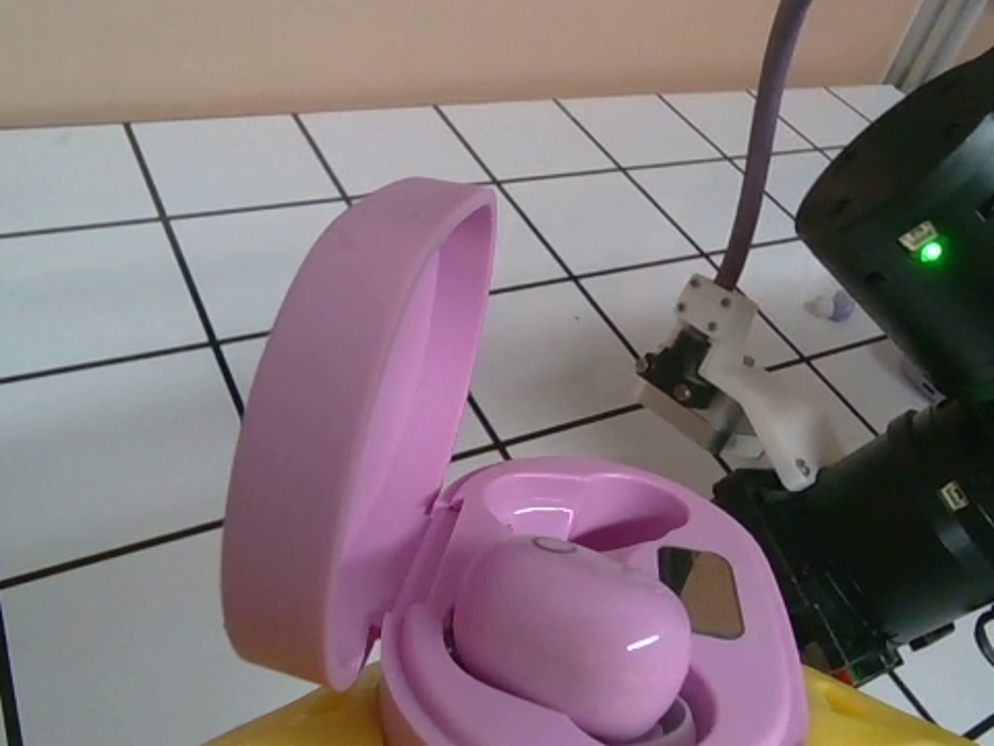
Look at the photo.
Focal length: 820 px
[request] Reading the photo as a north-up map, which of the earbud @ (574,633) or the lid would you reach first when walking in from its northern edge?
[reply] The lid
[request] In a y-up frame laid over the photo, is the y component of the offset vector from the earbud @ (574,633) toward the lid negative or positive?
[reply] Positive
[request] If someone named the wrong side of the lid for the earbud @ (574,633) from the camera's view, which side would a correction say: right or left?
[reply] Right
[request] Which direction should the lid be nudged, right or left, to bring it sideways toward the earbud @ (574,633) in the picture?
[reply] Right
